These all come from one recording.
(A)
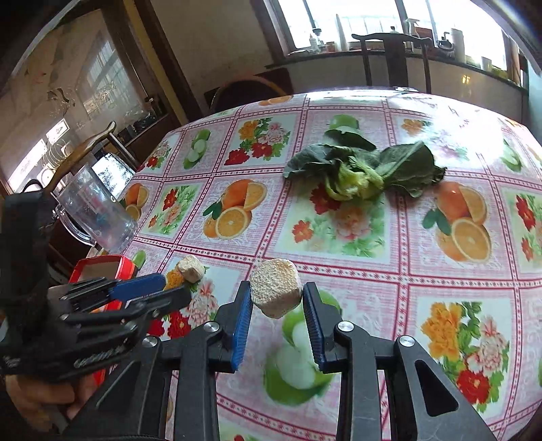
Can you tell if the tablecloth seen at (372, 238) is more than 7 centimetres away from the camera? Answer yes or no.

yes

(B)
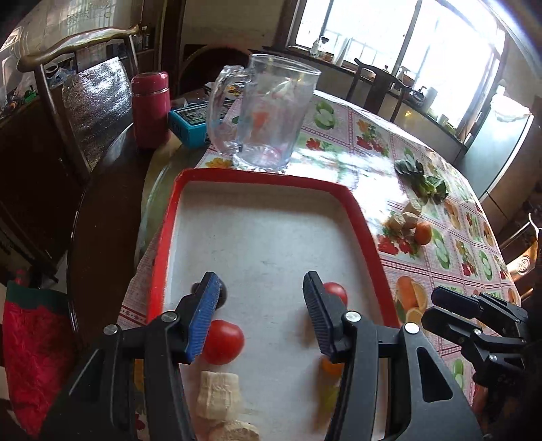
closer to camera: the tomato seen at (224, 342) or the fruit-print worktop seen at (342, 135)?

the tomato

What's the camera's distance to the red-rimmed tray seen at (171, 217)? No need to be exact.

about 18 centimetres

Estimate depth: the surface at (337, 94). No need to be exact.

about 123 centimetres

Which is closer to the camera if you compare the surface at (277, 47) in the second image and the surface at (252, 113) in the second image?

the surface at (252, 113) in the second image

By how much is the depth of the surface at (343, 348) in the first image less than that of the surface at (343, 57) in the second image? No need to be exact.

102 centimetres

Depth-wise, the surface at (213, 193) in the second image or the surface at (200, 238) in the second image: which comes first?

the surface at (200, 238) in the second image

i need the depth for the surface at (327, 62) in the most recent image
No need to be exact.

about 113 centimetres

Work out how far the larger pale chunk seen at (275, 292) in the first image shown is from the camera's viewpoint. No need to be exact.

about 11 centimetres

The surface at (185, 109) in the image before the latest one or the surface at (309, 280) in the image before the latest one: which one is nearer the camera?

the surface at (309, 280) in the image before the latest one

